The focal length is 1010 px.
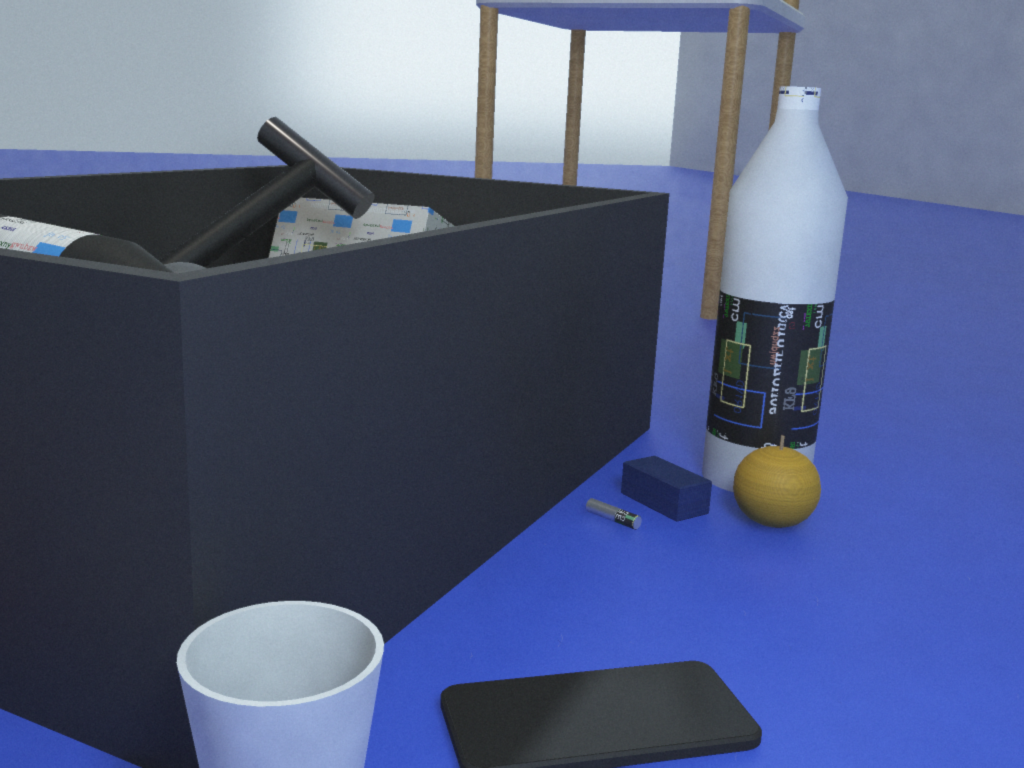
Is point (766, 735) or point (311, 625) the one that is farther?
point (766, 735)

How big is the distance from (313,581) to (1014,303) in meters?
1.595

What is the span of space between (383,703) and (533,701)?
0.075 meters

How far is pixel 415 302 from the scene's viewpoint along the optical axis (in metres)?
0.527

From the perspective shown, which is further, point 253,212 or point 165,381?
point 253,212

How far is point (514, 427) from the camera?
0.667 m

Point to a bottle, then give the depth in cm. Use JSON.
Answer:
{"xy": [776, 293], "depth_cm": 75.2}

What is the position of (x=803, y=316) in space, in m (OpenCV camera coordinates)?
(0.219, -0.051, 0.756)

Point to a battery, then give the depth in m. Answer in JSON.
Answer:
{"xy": [613, 513], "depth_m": 0.727}

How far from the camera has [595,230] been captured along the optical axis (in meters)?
0.745

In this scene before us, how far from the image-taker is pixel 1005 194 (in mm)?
3615

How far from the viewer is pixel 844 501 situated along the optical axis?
0.792 metres

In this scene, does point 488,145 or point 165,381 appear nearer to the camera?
point 165,381

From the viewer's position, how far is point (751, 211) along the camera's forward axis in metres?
0.750

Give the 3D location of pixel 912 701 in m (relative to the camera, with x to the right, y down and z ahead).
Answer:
(0.207, 0.164, 0.522)

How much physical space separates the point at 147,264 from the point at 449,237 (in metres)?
0.180

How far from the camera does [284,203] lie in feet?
2.723

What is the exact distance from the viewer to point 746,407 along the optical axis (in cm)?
78.1

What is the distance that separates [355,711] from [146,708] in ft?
0.391
